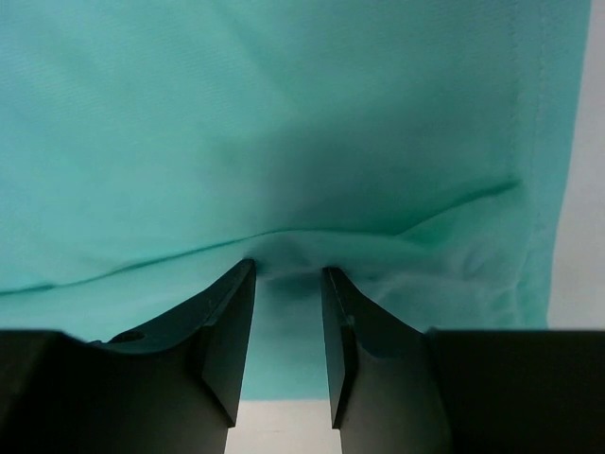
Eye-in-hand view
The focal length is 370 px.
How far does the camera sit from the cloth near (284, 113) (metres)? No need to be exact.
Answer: Roughly 0.12 metres.
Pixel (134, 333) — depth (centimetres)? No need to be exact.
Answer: About 8 centimetres.
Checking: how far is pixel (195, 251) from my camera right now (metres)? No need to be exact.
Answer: Estimated at 0.16 metres.
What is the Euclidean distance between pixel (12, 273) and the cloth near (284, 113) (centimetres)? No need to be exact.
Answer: 17 centimetres
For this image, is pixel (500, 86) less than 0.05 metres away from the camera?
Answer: no
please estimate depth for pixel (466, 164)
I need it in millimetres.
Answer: Roughly 120 millimetres.
